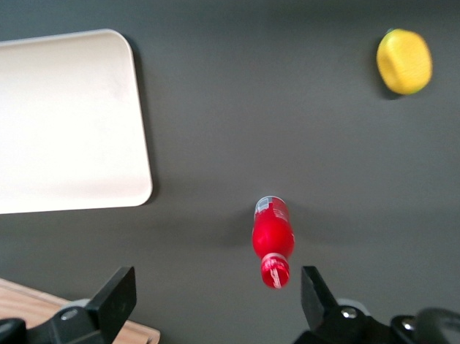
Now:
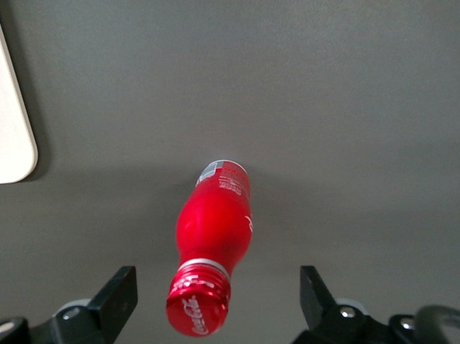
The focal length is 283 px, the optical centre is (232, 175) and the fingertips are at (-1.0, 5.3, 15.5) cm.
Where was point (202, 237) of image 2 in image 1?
[271, 244]
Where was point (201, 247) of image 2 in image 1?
[273, 248]
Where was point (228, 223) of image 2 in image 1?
[284, 237]
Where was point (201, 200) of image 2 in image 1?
[265, 224]
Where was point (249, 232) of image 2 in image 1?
[293, 242]
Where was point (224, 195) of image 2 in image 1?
[279, 221]
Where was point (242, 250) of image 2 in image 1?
[290, 252]
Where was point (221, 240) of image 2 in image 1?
[281, 245]
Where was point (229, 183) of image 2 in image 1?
[279, 214]
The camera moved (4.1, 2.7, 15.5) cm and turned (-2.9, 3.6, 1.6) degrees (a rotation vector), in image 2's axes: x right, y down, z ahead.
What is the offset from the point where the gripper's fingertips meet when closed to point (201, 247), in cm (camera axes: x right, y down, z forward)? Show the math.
In image 1: (273, 248)
Lens distortion: small
Without the rotation = (273, 248) rotated by (2.9, -3.6, -1.6) degrees = (256, 232)
Parallax in x = 256 - 201 = 55 px
Pixels from centre = 256 - 232 = 24 px
Depth = (focal length * move right - pixels from centre * move ahead) / parallax = (283 * 4.1 - 24 * 15.5) / 55 = (1160.3 - 372) / 55 = 788.3 / 55 = 14.3 cm
Right of the camera = (x - centre x) * depth / focal length = (201 - 232) * 14.3 / 283 = -1.6 cm
Down from the camera = (y - centre y) * depth / focal length = (247 - 175) * 14.3 / 283 = 3.6 cm
From the fingertips = (right, down, depth) - fingertips = (-1.6, 3.6, 14.3) - (-1.0, 5.3, 15.5) = (-0.6, -1.7, -1.2) cm
Between the fingers? maybe
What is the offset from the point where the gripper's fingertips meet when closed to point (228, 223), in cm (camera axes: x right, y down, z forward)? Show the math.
In image 1: (284, 237)
Lens distortion: small
Without the rotation = (284, 237) rotated by (2.9, -3.6, -1.6) degrees = (267, 220)
Parallax in x = 267 - 228 = 39 px
Pixels from centre = 267 - 232 = 35 px
Depth = (focal length * move right - pixels from centre * move ahead) / parallax = (283 * 4.1 - 35 * 15.5) / 39 = (1160.3 - 542.5) / 39 = 617.8 / 39 = 15.8 cm
Right of the camera = (x - centre x) * depth / focal length = (228 - 232) * 15.8 / 283 = -0.2 cm
Down from the camera = (y - centre y) * depth / focal length = (223 - 175) * 15.8 / 283 = 2.7 cm
From the fingertips = (right, down, depth) - fingertips = (-0.2, 2.7, 15.8) - (-1.0, 5.3, 15.5) = (0.8, -2.6, 0.3) cm
Between the fingers? no
